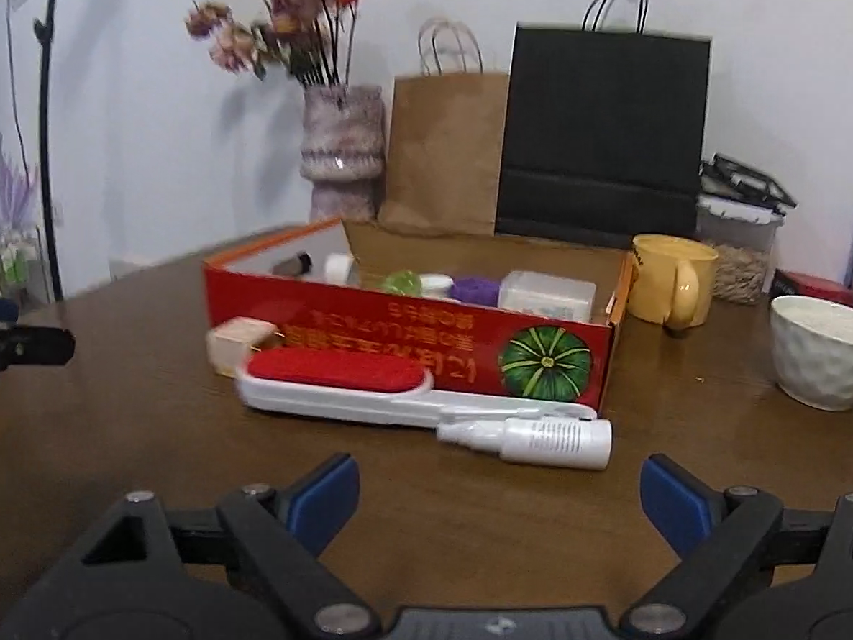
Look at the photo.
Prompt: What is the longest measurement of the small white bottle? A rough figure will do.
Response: About 10 centimetres, I think.

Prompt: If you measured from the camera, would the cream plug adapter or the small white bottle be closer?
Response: The small white bottle, I think.

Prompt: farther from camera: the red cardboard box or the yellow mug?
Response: That would be the yellow mug.

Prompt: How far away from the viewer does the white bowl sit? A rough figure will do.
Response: Maybe 35 centimetres.

